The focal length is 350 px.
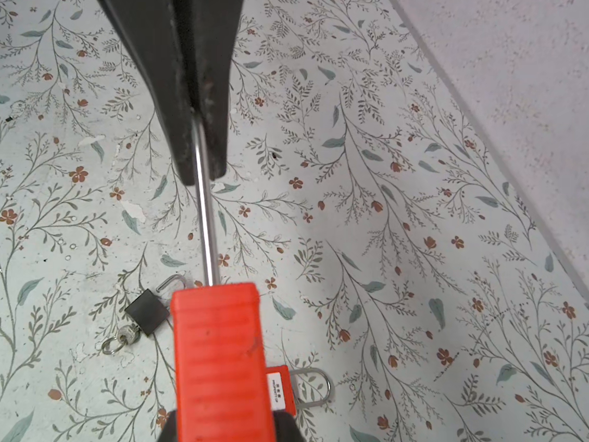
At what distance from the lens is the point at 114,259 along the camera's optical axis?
318 mm

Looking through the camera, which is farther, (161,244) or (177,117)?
(161,244)

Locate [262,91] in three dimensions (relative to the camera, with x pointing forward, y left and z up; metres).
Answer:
(0.493, 0.049, 0.168)

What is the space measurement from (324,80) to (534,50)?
0.958 feet

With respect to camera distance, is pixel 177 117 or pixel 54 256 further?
pixel 54 256

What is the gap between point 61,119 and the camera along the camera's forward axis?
0.367m

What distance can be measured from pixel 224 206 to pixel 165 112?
0.964ft

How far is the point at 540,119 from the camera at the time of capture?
1.883ft

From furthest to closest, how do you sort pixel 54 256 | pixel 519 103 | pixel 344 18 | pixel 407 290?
pixel 344 18, pixel 519 103, pixel 407 290, pixel 54 256

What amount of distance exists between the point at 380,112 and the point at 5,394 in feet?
1.791

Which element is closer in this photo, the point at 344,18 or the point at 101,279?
the point at 101,279

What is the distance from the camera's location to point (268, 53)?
1.756ft

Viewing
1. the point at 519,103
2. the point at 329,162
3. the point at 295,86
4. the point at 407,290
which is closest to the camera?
the point at 407,290

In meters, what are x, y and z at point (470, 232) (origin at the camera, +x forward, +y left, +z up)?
(0.493, -0.217, -0.015)

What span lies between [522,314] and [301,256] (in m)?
0.269

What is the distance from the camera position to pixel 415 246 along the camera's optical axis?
452mm

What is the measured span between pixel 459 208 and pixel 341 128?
183 mm

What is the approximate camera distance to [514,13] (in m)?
0.584

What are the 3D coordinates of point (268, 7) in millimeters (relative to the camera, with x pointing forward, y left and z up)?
(591, 47, 331)

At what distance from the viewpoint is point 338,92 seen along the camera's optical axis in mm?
543

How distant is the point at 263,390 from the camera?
0.250 ft

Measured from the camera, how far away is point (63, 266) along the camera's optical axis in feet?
0.978
